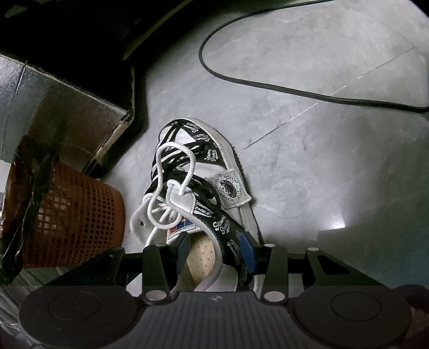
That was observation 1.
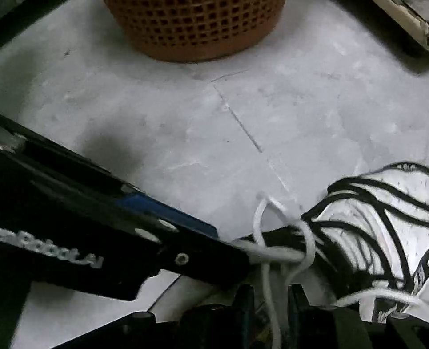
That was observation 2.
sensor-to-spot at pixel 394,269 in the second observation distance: 17 cm
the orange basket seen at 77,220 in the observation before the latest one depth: 30 cm
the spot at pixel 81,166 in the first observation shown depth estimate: 44 cm
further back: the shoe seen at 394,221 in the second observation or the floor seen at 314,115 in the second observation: The floor
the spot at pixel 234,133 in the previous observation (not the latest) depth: 29 cm
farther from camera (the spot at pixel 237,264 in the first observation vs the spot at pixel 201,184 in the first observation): The spot at pixel 201,184 in the first observation
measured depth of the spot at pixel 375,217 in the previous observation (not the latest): 16 cm
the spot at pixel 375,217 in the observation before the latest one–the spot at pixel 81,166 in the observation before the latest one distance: 60 cm
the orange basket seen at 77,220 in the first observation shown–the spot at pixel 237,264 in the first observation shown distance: 30 cm
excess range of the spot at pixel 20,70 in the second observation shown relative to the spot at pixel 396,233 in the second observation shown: 20 cm
